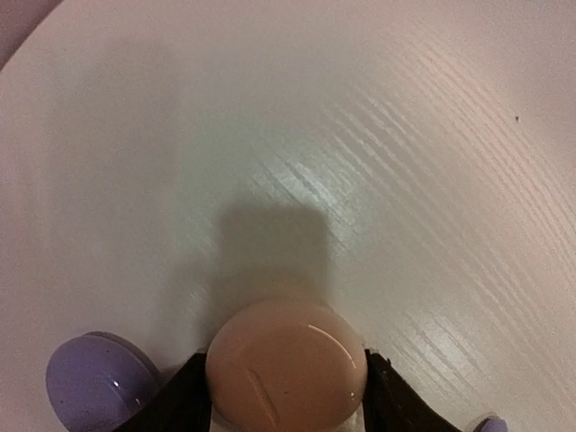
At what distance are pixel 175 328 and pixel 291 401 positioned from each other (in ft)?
0.154

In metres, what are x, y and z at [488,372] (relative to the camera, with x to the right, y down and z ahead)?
(0.081, 0.064, 0.093)

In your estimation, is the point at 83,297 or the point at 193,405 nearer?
the point at 193,405

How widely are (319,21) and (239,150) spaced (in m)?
0.060

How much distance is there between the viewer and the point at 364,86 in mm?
100

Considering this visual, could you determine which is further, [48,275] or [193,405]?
[48,275]

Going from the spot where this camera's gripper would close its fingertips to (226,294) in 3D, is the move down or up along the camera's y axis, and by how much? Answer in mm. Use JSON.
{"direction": "up", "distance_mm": 25}

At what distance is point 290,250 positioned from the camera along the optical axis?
3.83 inches

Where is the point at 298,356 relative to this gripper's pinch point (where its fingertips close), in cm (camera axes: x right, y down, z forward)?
(0.3, -1.4, -1.7)

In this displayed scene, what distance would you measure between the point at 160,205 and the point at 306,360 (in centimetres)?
6.8

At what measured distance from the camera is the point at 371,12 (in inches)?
4.01

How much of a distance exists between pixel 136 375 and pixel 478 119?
156 millimetres

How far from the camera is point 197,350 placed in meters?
0.096

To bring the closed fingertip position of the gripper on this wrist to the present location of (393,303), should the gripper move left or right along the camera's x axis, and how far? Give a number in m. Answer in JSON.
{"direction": "right", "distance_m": 0.036}

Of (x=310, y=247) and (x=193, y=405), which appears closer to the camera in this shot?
(x=193, y=405)

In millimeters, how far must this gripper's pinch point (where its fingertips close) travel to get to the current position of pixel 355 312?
30

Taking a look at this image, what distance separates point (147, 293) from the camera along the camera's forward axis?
0.097 metres

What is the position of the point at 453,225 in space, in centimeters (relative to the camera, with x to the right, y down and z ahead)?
(5.9, 0.5, 9.7)

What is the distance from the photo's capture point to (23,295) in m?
0.098

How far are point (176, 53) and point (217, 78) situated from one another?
22mm

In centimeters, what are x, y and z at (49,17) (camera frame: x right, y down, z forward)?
(-12.5, -10.2, 10.6)

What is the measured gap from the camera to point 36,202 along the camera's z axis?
0.100 meters

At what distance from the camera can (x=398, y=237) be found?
0.318 feet

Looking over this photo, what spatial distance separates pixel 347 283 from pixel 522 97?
0.359ft

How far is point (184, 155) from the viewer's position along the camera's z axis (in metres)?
0.100
